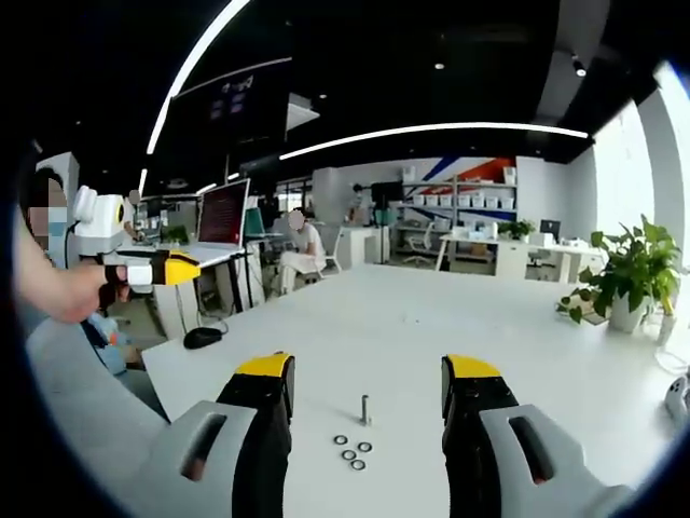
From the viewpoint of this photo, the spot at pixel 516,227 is 2.81 meters away.
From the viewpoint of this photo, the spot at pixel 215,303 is 2.29 meters away.
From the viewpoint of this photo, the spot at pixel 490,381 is 0.07 meters away.
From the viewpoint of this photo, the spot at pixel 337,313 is 0.68 meters away.
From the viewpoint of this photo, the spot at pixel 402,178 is 5.79 meters away.
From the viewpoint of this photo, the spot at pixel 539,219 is 4.00 meters away.
